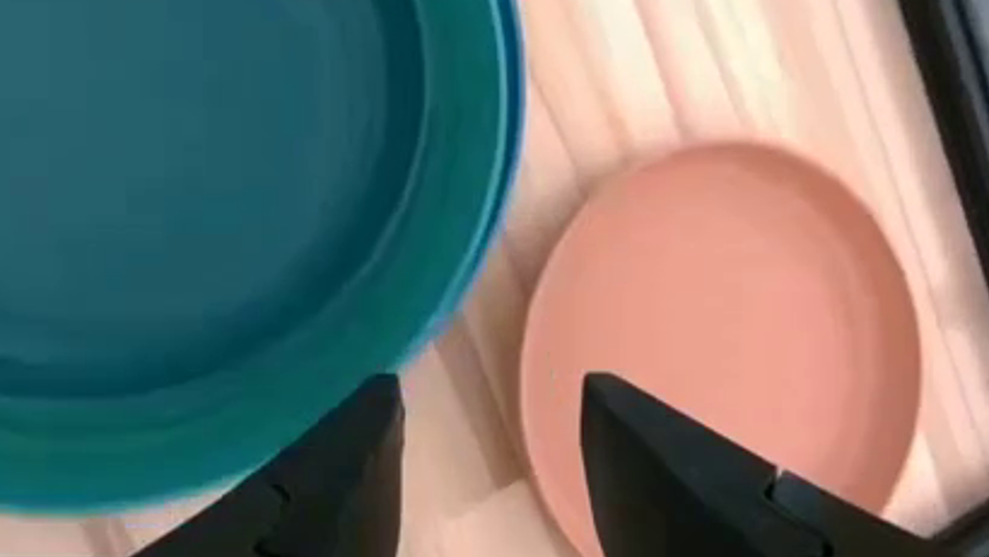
Up or down in image to aim the fingers at the teal plate at (92, 68): up
lateral gap from the fingertips to the brownish plate at (727, 295): right 114 mm
the teal plate at (92, 68) lateral position vs fingertips: left 111 mm
fingertips to the brownish plate at (727, 295) along approach axis: 205 mm
TCP approach offset of the teal plate at (92, 68): 143 mm
